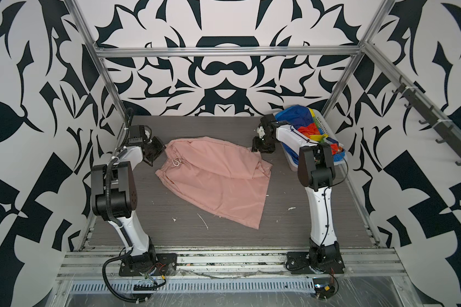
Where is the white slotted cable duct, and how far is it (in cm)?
(280, 285), 71.7 cm
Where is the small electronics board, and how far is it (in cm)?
(324, 289), 71.5 cm
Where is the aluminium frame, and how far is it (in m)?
(264, 265), 0.765 m
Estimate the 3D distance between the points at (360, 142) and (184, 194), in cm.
84.1
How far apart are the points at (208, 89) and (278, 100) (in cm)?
41.3
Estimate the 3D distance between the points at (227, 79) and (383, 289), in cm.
104.4
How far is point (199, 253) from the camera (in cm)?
78.6
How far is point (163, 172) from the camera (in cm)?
97.3
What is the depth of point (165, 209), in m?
0.894
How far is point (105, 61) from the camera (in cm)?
100.9
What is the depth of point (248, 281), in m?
0.725
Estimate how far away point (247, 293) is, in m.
0.702
